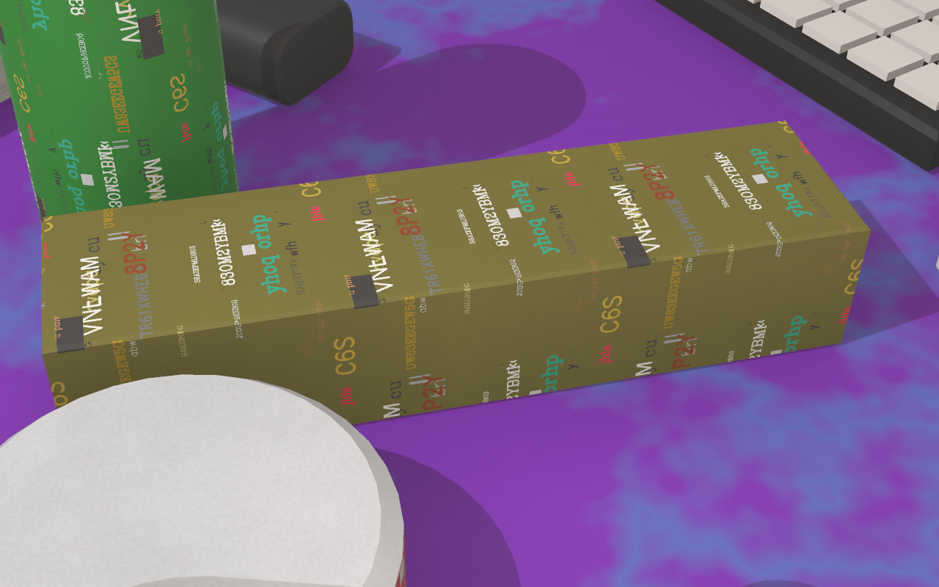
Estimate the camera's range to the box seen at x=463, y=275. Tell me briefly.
28.9cm.
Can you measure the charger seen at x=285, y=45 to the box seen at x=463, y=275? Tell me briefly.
Just about 13.4cm.
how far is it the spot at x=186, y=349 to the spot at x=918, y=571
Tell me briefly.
Close to 15.9cm.
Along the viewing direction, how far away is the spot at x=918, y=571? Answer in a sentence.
The depth is 27.5cm.
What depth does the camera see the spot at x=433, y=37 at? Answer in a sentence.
I'd estimate 44.0cm.
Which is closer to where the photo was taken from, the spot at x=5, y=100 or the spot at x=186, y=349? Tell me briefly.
Looks like the spot at x=186, y=349.
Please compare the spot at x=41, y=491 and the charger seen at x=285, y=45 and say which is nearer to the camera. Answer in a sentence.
The spot at x=41, y=491 is the nearer one.
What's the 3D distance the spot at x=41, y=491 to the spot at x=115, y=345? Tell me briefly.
Approximately 3.9cm.
